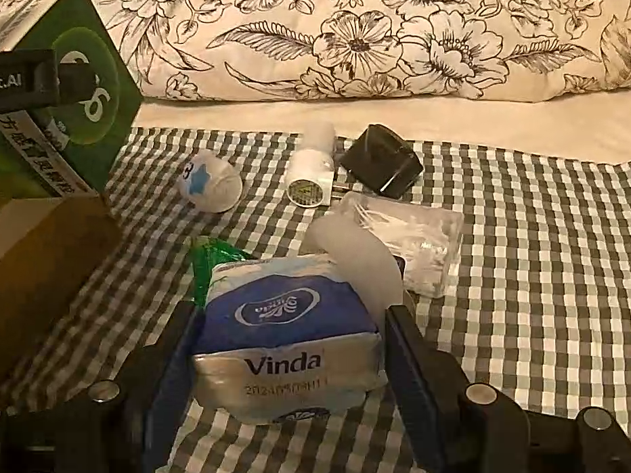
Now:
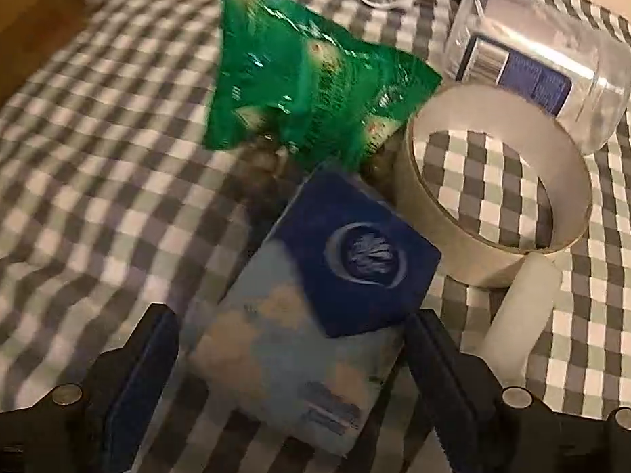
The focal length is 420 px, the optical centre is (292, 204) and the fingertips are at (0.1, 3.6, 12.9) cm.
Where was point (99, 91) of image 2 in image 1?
[134, 287]
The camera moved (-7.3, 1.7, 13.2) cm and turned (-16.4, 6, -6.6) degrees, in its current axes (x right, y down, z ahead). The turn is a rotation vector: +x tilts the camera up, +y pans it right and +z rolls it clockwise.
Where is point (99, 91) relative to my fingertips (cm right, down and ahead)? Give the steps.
Same point in image 1: (134, 287)
Lens distortion: too large to triangulate
Estimated depth ≈ 19.5 cm
Right of the camera ≈ -10.0 cm
Down from the camera ≈ -5.8 cm
From the fingertips = (right, down, depth) - fingertips = (-10.0, -5.8, 19.5) - (0.1, 3.6, 12.9) = (-10.1, -9.4, 6.6) cm
Between the fingers? no
